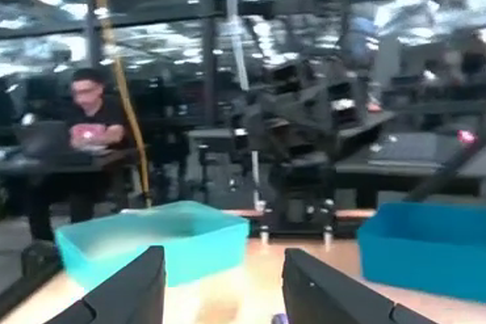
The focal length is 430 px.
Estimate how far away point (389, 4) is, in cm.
265.7
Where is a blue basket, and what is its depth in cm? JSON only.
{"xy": [174, 227], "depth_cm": 76.2}
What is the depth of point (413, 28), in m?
2.674
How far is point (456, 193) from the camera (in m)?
0.894
